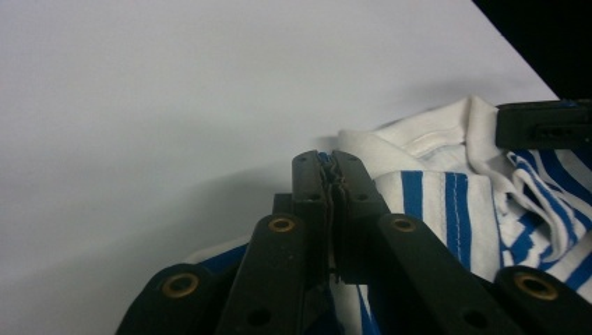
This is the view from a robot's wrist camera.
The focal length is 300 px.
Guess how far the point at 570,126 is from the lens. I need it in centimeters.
16.7 cm.
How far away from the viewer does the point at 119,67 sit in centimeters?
13.3 cm.
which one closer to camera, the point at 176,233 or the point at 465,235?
The point at 176,233.
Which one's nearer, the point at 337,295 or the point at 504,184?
The point at 337,295.
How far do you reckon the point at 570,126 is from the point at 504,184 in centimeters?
4.5 cm.
